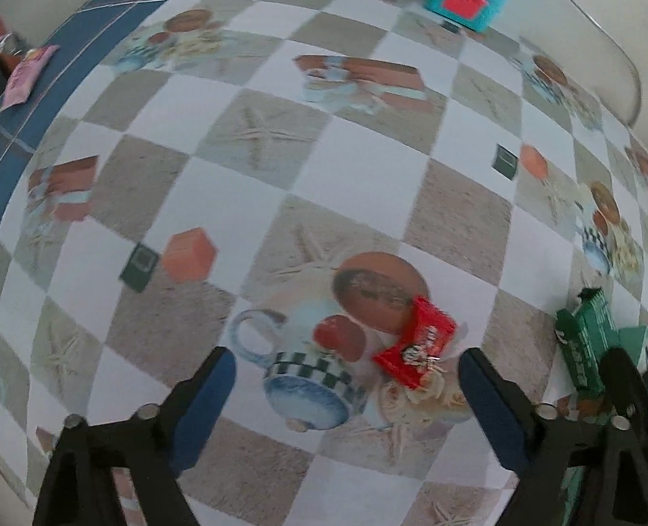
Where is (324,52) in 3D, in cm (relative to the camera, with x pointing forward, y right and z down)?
(18.3, -0.2, -15.8)

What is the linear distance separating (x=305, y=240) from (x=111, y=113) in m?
0.186

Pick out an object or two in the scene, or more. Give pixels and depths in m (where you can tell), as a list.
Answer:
- small red snack packet [416, 342]: 0.129 m
- pink packet [24, 75]

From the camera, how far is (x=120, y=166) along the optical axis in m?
0.154

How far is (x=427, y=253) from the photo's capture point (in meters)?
0.155

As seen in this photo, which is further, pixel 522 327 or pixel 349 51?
pixel 349 51

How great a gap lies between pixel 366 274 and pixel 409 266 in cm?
2.4

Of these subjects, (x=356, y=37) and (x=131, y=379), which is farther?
(x=356, y=37)

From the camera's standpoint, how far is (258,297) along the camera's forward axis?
5.67 inches

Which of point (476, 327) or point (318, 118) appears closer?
point (476, 327)

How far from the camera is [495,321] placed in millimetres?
149

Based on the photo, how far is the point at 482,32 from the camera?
21.3 centimetres

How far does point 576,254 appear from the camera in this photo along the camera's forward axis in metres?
0.163

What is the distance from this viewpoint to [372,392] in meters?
0.137

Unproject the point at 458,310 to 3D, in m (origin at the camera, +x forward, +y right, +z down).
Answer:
(0.149, 0.073, 0.026)

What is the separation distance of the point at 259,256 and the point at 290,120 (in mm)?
86

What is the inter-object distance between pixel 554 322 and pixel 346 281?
0.145m

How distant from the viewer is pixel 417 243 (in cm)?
15.6
